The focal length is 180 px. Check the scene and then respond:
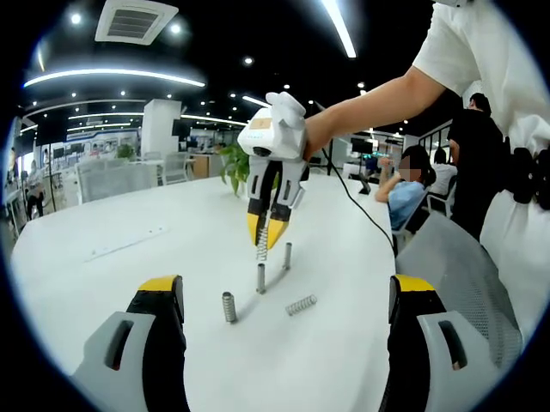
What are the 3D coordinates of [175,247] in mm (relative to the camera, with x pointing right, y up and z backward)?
(-259, -115, -376)

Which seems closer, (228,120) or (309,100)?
(309,100)

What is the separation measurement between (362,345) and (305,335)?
8.5 centimetres

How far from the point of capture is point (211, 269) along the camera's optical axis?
32.6 centimetres

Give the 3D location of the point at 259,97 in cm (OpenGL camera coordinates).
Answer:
(-72.4, 319.3, -495.8)

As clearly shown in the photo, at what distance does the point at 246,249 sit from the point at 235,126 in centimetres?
626.5

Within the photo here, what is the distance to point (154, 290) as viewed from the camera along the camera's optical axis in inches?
2.66

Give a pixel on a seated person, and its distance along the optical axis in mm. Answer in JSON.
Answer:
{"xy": [411, 194], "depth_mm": 898}

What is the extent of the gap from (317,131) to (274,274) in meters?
0.27

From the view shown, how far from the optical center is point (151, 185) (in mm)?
888

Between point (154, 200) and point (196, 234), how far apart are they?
43.2 centimetres

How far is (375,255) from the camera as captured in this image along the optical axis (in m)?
0.42

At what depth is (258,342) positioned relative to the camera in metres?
0.18

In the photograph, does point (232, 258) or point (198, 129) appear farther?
point (198, 129)

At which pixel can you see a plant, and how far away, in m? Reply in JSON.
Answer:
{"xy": [232, 166], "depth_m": 0.788}

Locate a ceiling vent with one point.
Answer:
(132, 19)

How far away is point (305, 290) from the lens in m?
0.30

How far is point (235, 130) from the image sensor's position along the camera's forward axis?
5.91 metres

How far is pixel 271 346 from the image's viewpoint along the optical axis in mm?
180

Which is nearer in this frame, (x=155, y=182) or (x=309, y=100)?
(x=155, y=182)
